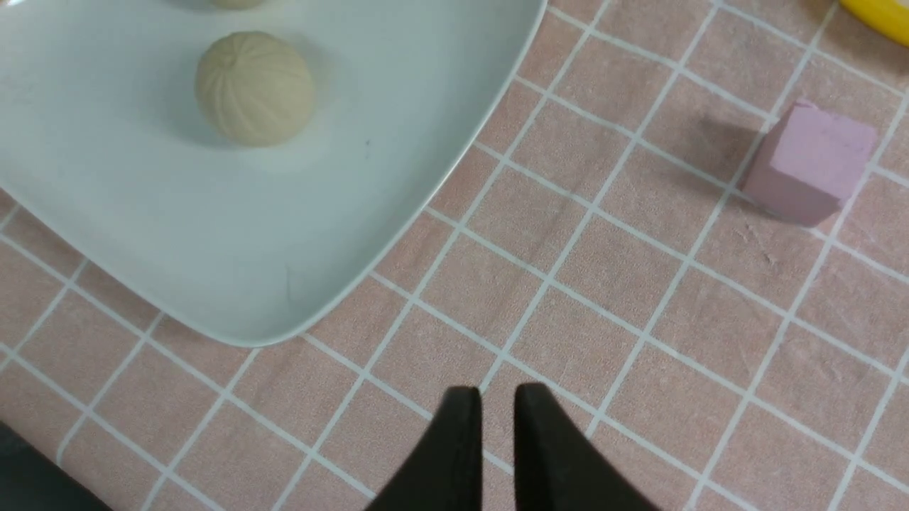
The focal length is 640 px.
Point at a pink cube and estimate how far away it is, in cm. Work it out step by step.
Pixel: (806, 171)
Opposite edges: (784, 218), (833, 114)
Apparent size = √((833 − 784)² + (218 − 114)²) = 115 px
Actual size ≈ 4.7 cm
Depth = focal length × actual size / apparent size = 640 × 4.7 / 115 = 26.2 cm
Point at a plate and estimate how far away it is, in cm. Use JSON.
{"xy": [241, 233], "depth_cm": 30.1}
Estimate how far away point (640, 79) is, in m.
0.311
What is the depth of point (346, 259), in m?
0.290
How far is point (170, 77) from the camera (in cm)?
32.2
